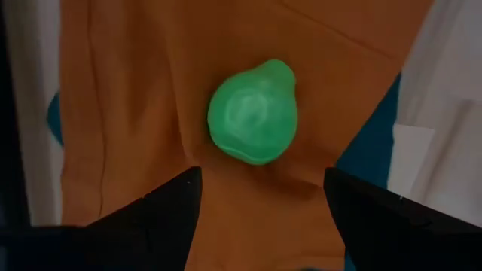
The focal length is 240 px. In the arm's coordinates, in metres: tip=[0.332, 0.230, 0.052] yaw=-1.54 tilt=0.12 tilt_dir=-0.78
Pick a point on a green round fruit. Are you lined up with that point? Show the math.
Green round fruit: pixel (252, 113)
Going straight down, the gripper lands at: (257, 160)
Gap right in the image ≈ -0.003 m
Gap up in the image ≈ 0.027 m
Image right, in the arm's axes = (cos(yaw), sin(yaw)) = (cos(-1.54), sin(-1.54)) = (0.031, -1.000)
Image up, in the arm's axes = (-sin(yaw), cos(yaw)) = (1.000, 0.031)
Move = gap right * image right + gap up * image up = -0.003 * (0.031, -1.000) + 0.027 * (1.000, 0.031) = (0.027, 0.004) m
New position = tip + move = (0.332, 0.230) + (0.027, 0.004) = (0.359, 0.234) m
Distance to move = sqrt(0.027^2 + 0.004^2) = 0.027 m
Lined up (within 0.02 m)? 0.027 >= 0.02, so no
